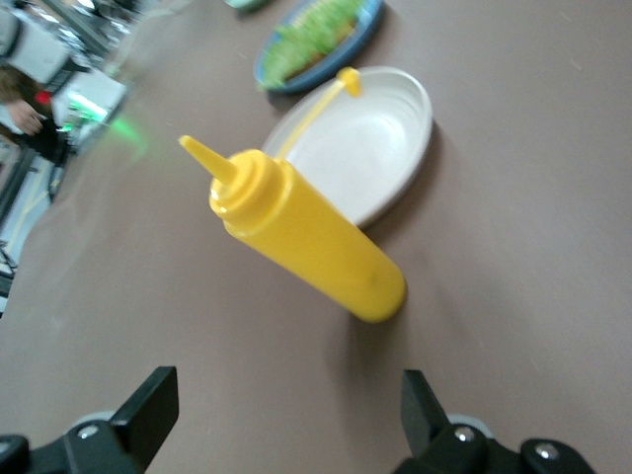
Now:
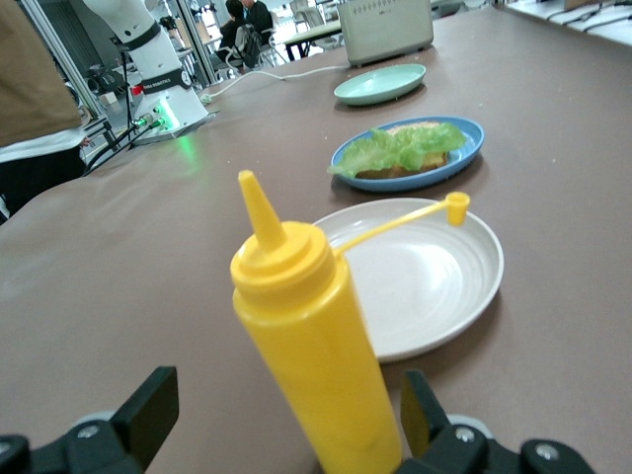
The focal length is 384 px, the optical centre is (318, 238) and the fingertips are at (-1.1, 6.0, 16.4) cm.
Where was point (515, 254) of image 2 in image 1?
[440, 85]
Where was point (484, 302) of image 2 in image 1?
[425, 140]
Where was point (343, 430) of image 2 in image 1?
[350, 279]
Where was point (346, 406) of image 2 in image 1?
[340, 260]
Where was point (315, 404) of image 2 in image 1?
[319, 269]
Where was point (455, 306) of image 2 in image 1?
[405, 154]
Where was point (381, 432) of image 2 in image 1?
[378, 267]
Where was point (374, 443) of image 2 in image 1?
[375, 276]
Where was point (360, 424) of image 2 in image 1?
[358, 267]
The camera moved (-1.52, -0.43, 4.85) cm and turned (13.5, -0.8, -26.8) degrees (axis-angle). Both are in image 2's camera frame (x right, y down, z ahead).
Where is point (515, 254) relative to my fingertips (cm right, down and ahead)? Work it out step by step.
Same point in image 1: (440, 85)
Lens distortion: small
Corrected for the turn = (440, 85) rotated by (-13.5, 0.8, 26.8) degrees = (474, 247)
Shift in x = 474 - 515 = -41 px
Pixels from centre = 474 - 318 = 156 px
Depth = (focal length * move right - pixels from centre * move ahead) / shift = (384 * (-1.52) - 156 * 4.85) / (-41) = (-583.68 - 756.6) / (-41) = -1340.28 / (-41) = 32.7 cm
Right of the camera: about 17.0 cm
Down from the camera: about 1.4 cm
From the fingertips = (right, down, depth) - fingertips = (17.0, 1.4, 32.7) - (-1.1, 6.0, 16.4) = (18.1, -4.6, 16.3) cm
Is that point where the fingertips would close? no
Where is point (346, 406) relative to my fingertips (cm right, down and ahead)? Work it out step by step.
Same point in image 1: (340, 260)
Lens distortion: small
Corrected for the turn = (340, 260) rotated by (-13.5, 0.8, 26.8) degrees = (312, 360)
Shift in y = 360 - 406 = -46 px
Pixels from centre = 360 - 238 = 122 px
Depth = (focal length * move down - pixels from centre * move ahead) / shift = (384 * (-0.43) - 122 * 4.85) / (-46) = (-165.12 - 591.7) / (-46) = -756.82 / (-46) = 16.5 cm
Right of the camera = (x - centre x) * depth / focal length = (346 - 318) * 16.5 / 384 = 1.2 cm
Down from the camera = (y - centre y) * depth / focal length = (406 - 238) * 16.5 / 384 = 7.2 cm
From the fingertips = (right, down, depth) - fingertips = (1.2, 7.2, 16.5) - (-1.1, 6.0, 16.4) = (2.3, 1.2, 0.1) cm
Is that point where the fingertips would close? maybe
